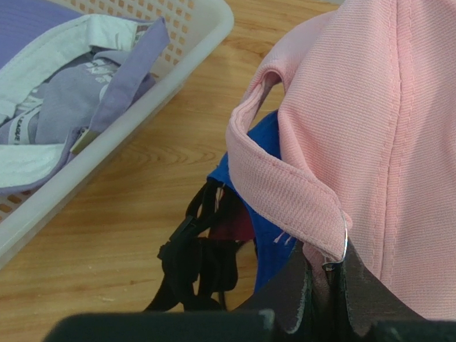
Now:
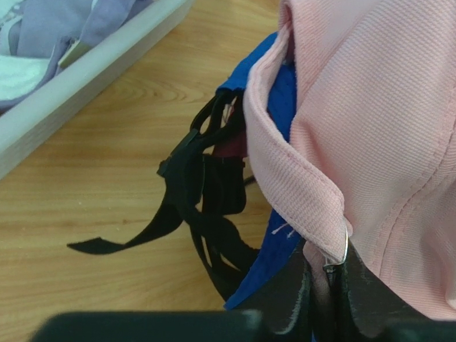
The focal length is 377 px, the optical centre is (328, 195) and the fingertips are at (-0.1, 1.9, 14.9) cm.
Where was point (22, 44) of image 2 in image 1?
[39, 132]
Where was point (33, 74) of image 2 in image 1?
[49, 158]
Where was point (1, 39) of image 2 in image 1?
[21, 130]
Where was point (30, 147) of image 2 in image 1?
[47, 220]
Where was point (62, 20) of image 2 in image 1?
[74, 109]
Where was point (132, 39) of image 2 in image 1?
[136, 119]
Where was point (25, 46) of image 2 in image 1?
[42, 134]
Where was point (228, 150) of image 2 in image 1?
[222, 232]
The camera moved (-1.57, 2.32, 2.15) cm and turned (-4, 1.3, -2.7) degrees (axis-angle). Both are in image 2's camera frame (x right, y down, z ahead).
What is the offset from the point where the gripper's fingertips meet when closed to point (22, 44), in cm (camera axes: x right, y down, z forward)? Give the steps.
In image 1: (39, 132)
Lens distortion: small
Corrected for the turn = (39, 132) rotated by (4, -1.3, 2.7) degrees = (25, 89)
Disparity in y = 89 − 44 = 45 px
Pixels from centre = 89 − 195 = -106 px
Depth = (focal length × move down − pixels from centre × move ahead) / disparity = (377 × 2.32 − (-106) × 2.15) / 45 = (874.64 − (-227.9)) / 45 = 1102.54 / 45 = 24.5 cm
Right of the camera ≈ -20.2 cm
Down from the camera ≈ -9.9 cm
From the fingertips = (right, down, depth) − fingertips = (-20.2, -9.9, 24.5) − (-0.1, 1.9, 14.9) = (-20.1, -11.8, 9.6) cm
Is that point where the fingertips would close? no
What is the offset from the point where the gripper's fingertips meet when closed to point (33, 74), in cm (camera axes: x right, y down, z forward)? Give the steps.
In image 1: (49, 158)
Lens distortion: small
Corrected for the turn = (49, 158) rotated by (4, -1.3, 2.7) degrees = (35, 117)
Disparity in y = 117 − 74 = 43 px
Pixels from centre = 117 − 195 = -78 px
Depth = (focal length × move down − pixels from centre × move ahead) / disparity = (377 × 2.32 − (-78) × 2.15) / 43 = (874.64 − (-167.7)) / 43 = 1042.34 / 43 = 24.2 cm
Right of the camera ≈ -19.2 cm
Down from the camera ≈ -7.9 cm
From the fingertips = (right, down, depth) − fingertips = (-19.2, -7.9, 24.2) − (-0.1, 1.9, 14.9) = (-19.1, -9.8, 9.3) cm
Is that point where the fingertips would close? no
